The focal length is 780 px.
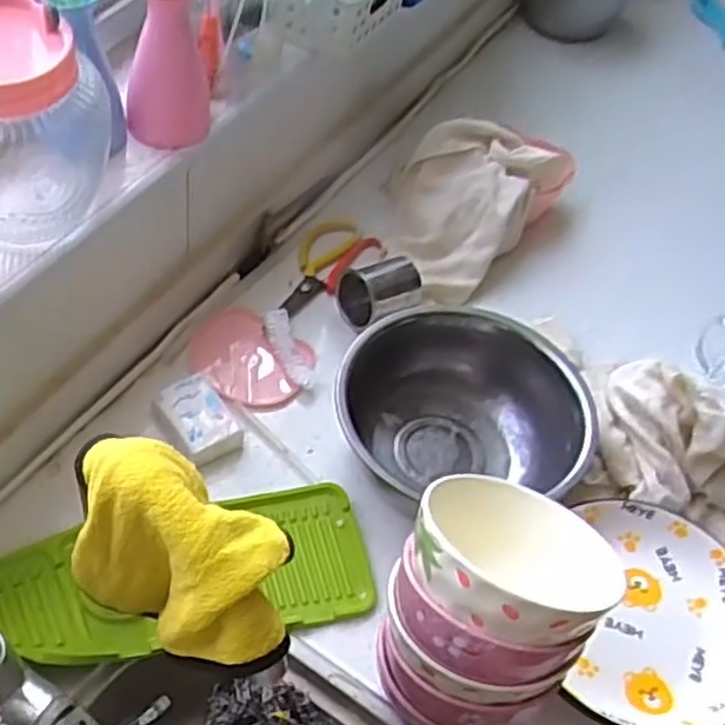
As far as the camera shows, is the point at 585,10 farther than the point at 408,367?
Yes

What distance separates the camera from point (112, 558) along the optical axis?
1.262 feet

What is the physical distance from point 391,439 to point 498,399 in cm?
10.1

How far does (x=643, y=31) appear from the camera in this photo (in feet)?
3.909

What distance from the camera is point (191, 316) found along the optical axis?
0.745 metres

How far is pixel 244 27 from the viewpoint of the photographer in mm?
689

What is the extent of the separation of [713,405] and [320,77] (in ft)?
1.449

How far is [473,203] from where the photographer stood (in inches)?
33.09

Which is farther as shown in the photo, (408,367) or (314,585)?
(408,367)

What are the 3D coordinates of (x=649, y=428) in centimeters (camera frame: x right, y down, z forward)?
(22.8, 6.1, 69.5)

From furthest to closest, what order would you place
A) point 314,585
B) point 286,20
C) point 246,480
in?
point 286,20
point 246,480
point 314,585

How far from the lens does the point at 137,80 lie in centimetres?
63.7

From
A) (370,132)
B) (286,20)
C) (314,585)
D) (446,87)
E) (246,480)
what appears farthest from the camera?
(446,87)

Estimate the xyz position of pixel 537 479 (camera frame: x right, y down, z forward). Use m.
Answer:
(0.141, 0.101, 0.682)

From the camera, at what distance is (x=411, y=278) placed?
775 millimetres

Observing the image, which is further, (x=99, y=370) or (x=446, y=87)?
(x=446, y=87)

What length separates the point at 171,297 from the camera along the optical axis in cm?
72.3

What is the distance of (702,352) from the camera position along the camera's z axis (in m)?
0.790

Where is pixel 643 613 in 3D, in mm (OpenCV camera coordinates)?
(209, 194, 617)

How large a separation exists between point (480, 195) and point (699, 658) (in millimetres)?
467

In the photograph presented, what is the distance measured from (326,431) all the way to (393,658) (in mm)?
249

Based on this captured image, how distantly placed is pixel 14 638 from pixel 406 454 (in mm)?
363

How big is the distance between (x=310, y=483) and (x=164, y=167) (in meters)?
0.285
